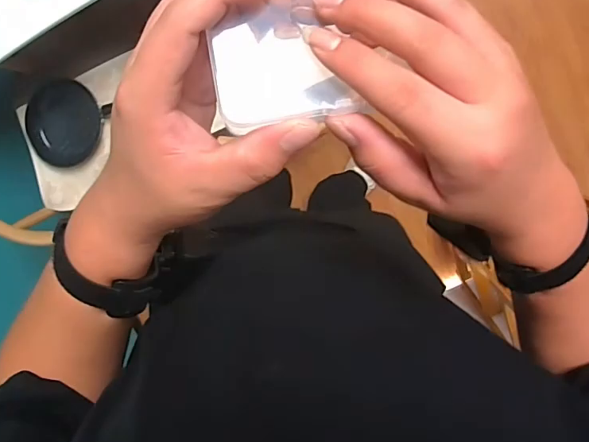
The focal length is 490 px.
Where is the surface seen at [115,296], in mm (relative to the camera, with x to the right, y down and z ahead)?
(-112, 49, 292)

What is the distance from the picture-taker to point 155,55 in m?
0.191

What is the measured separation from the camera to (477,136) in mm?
188

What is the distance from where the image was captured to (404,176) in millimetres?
216

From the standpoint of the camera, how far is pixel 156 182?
0.229 meters

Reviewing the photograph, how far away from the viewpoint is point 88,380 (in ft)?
1.084

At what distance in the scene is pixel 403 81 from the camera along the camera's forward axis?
184 millimetres

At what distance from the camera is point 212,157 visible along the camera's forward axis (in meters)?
0.215

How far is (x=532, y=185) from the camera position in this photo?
22.3 centimetres

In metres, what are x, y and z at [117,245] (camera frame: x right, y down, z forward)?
(-0.099, 0.015, 0.263)

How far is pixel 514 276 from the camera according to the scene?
0.293m
